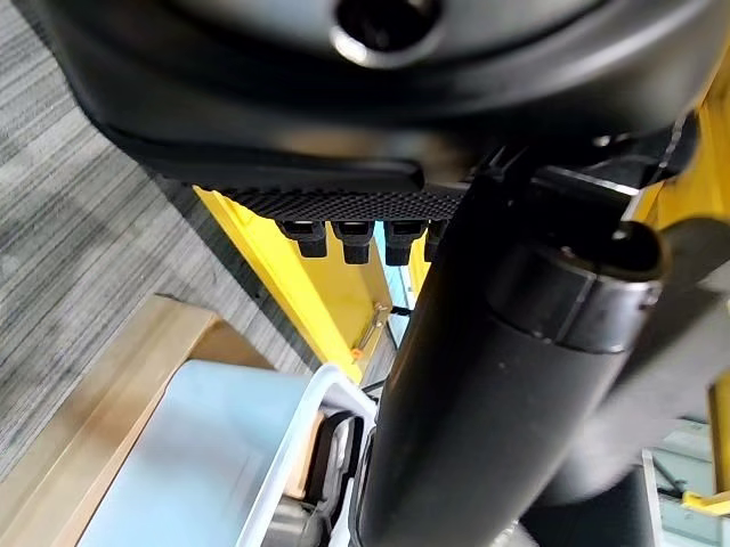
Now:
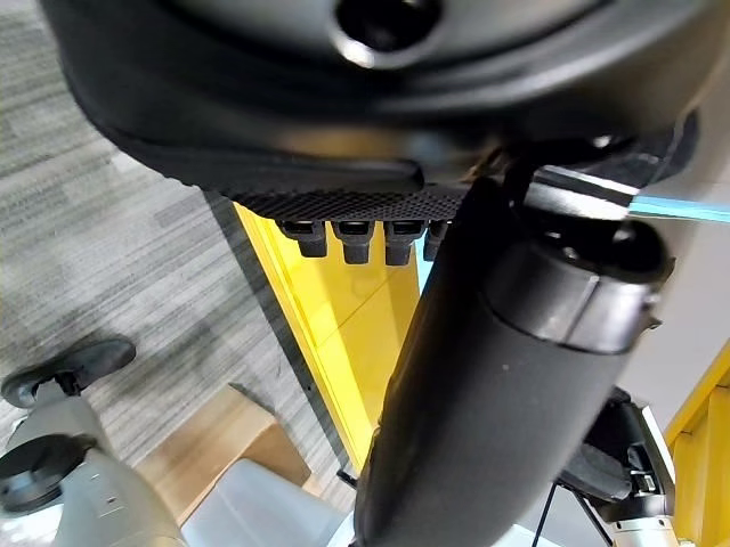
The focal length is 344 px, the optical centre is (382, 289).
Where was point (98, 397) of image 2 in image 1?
out of view
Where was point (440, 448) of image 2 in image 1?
on the gripper
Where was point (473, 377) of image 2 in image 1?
on the gripper
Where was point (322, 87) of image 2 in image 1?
on the gripper
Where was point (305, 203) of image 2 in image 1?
on the gripper
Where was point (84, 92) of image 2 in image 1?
on the gripper
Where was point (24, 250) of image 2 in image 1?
out of view
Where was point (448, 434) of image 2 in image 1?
on the gripper
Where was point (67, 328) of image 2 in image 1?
out of view
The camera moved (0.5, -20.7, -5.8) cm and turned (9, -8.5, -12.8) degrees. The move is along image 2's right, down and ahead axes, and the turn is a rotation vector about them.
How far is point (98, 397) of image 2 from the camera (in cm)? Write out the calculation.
In image 1: out of view, so can't triangulate
Estimated depth ≈ 67.4 cm
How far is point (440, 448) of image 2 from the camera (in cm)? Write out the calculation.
In image 1: it moves with the camera, so can't triangulate
Estimated depth ≈ 6.7 cm
